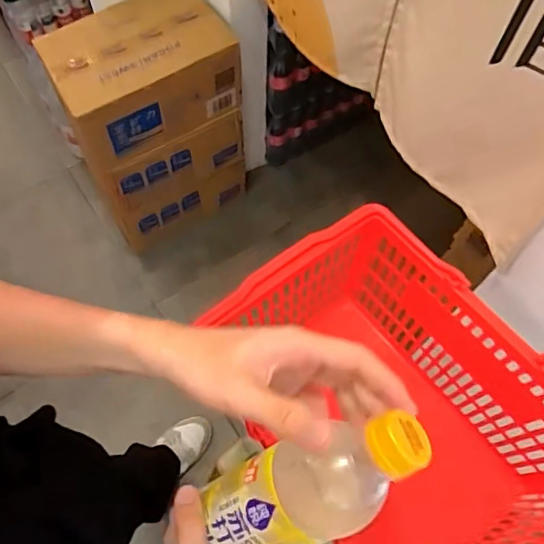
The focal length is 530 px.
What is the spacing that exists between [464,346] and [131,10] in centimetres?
100.1

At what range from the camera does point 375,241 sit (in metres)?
0.688

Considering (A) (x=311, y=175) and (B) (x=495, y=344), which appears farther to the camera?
(A) (x=311, y=175)

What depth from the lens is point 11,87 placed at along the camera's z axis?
1883 mm

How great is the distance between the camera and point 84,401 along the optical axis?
1.398m

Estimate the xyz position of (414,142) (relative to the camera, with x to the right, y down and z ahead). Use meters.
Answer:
(0.238, -0.230, 0.936)

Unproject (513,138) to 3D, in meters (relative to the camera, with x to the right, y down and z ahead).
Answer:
(0.330, -0.191, 0.770)

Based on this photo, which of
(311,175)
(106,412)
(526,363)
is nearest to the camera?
(526,363)

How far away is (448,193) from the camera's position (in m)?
0.944

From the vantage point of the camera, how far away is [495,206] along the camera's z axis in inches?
34.55

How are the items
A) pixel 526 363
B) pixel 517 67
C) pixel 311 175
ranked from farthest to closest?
1. pixel 311 175
2. pixel 517 67
3. pixel 526 363

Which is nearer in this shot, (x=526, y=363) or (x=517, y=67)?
(x=526, y=363)

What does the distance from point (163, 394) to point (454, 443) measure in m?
0.849

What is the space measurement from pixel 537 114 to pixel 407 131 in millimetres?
251

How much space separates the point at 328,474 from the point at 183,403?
45.45 inches

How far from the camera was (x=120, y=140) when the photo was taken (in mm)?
1186

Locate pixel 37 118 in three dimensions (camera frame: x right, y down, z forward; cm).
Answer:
(-83.5, -54.7, 177.2)

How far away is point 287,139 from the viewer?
168.4 cm

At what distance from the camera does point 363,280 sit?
77.8cm

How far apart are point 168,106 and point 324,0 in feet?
1.427

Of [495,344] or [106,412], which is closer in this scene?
[495,344]

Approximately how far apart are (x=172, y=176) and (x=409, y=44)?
754 millimetres

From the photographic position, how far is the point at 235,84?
1262 millimetres
